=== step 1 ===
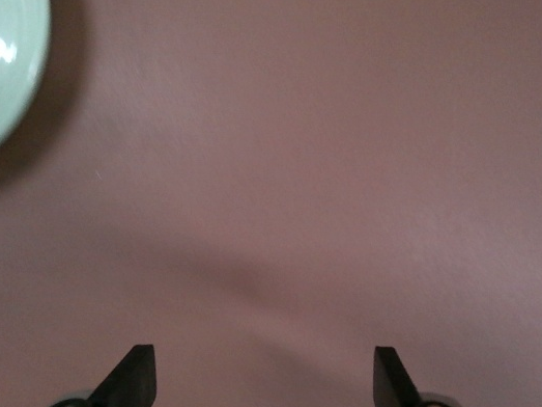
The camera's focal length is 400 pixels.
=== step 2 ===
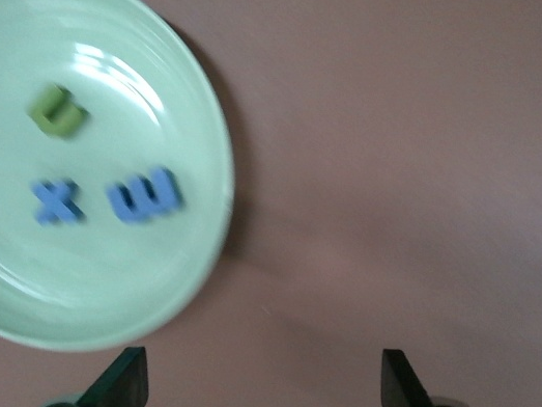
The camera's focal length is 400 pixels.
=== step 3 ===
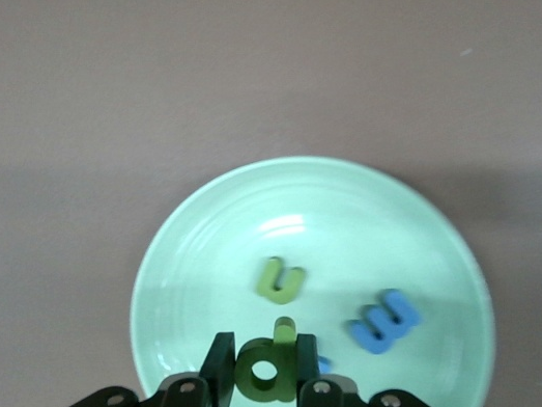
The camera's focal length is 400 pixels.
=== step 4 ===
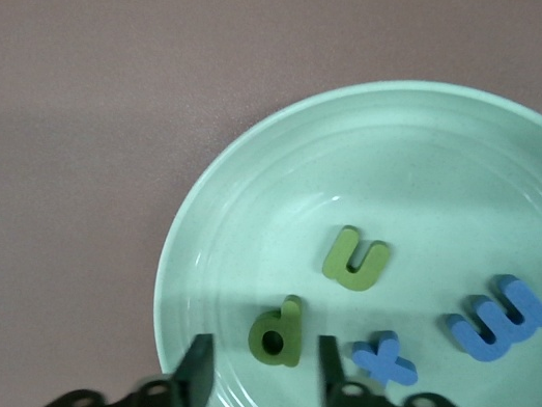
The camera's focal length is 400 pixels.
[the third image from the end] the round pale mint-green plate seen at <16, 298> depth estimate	9.6 inches
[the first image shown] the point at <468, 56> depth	9.3 inches
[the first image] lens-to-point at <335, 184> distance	9.4 inches
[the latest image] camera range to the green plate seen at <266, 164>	6.6 inches
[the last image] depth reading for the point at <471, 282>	6.6 inches
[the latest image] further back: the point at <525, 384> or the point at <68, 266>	the point at <68, 266>
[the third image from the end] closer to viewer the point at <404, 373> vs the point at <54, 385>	the point at <404, 373>
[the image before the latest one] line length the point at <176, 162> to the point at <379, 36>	5.5 inches
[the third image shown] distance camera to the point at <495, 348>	8.8 inches
